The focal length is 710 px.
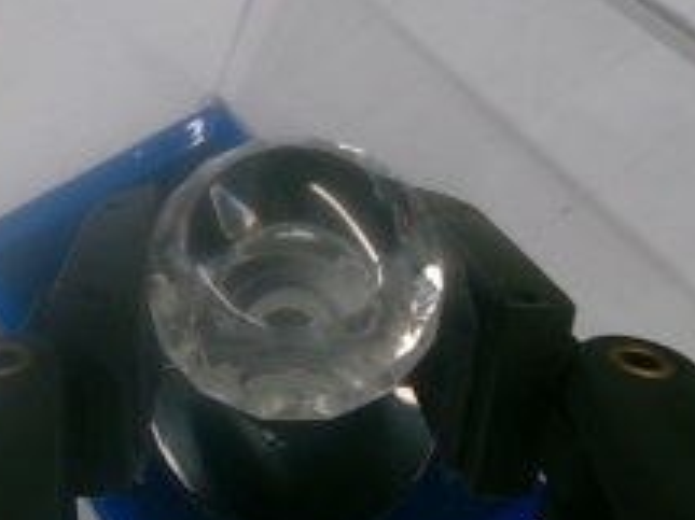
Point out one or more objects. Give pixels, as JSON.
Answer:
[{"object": "clear faceted-handled stamp", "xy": [299, 279]}]

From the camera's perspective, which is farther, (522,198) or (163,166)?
(522,198)

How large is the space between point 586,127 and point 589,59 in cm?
2.9

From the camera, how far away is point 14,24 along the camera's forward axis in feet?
0.725

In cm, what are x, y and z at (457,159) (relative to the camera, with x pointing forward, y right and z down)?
(21.8, 3.2, -3.0)

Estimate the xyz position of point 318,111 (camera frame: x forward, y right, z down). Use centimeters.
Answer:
(21.9, -0.9, -4.7)

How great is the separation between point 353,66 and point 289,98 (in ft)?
0.084

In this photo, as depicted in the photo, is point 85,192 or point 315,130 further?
point 315,130

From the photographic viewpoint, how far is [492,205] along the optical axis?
212 millimetres

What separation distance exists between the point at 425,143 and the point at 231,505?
14.8 cm

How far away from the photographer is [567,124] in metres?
0.230

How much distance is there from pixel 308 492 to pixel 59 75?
0.566 ft

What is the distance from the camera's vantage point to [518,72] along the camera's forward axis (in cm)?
23.8

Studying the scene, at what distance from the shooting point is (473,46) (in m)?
0.240

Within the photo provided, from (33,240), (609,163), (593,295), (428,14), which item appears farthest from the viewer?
(428,14)

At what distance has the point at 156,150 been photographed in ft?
0.611

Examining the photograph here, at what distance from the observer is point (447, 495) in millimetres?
156

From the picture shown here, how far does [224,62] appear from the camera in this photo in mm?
224
